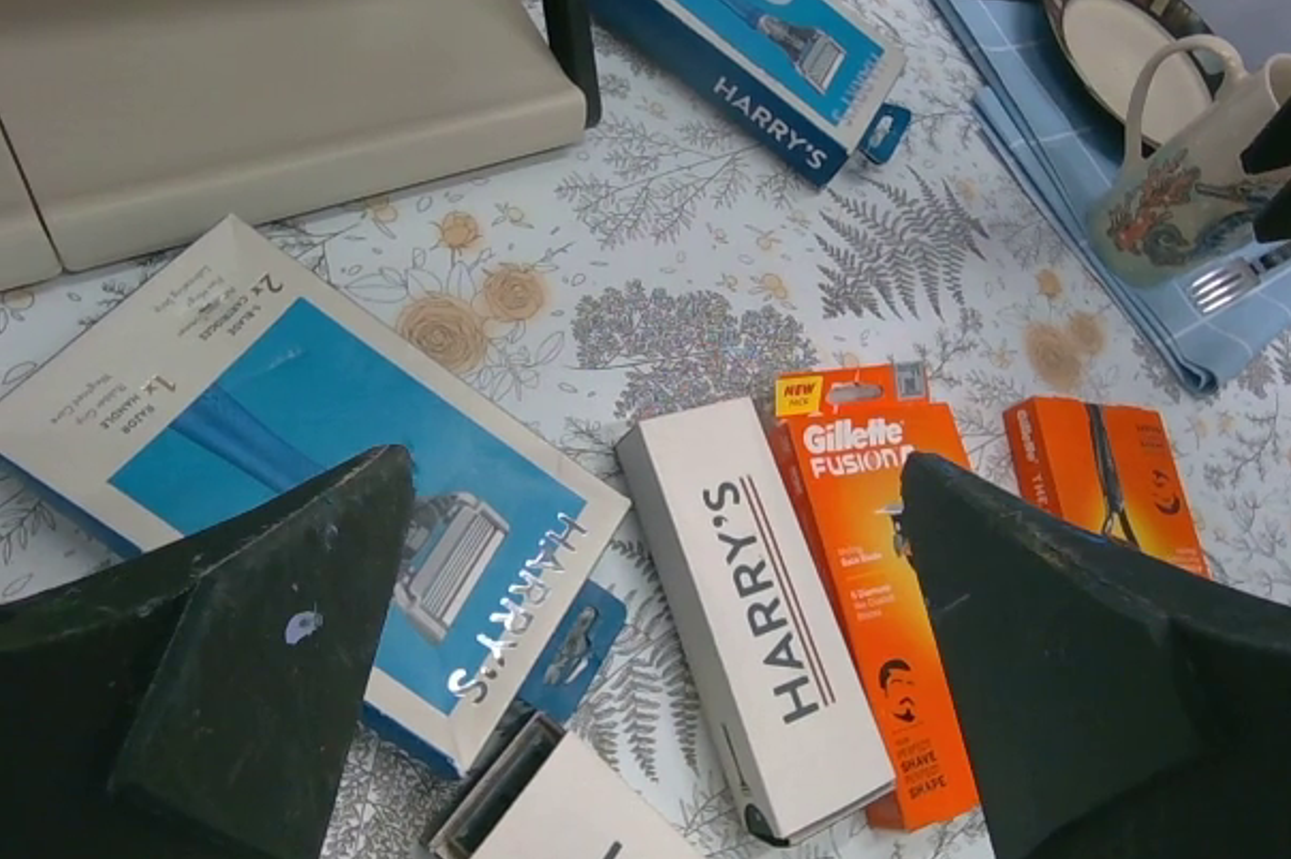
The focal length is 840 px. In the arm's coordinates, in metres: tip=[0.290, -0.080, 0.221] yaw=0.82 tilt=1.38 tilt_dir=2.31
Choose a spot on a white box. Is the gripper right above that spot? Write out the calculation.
White box: at (787, 710)
Going straight down, the gripper lands at: (471, 631)
Error right in the picture ~ 0.122 m
Error up in the picture ~ -0.020 m
Picture right, in the arm's axes = (cos(yaw), sin(yaw)) = (cos(0.82), sin(0.82)) = (0.682, 0.731)
Picture up, in the arm's axes = (-sin(yaw), cos(yaw)) = (-0.731, 0.682)
Move = error right * picture right + error up * picture up = 0.122 * (0.682, 0.731) + (-0.020) * (-0.731, 0.682) = (0.098, 0.076) m
Target = tip + move = (0.290, -0.080) + (0.098, 0.076) = (0.388, -0.004) m
Length of the move = sqrt(0.098**2 + 0.076**2) = 0.124 m
Lined up (within 0.02 m)? 0.124 >= 0.02, so no
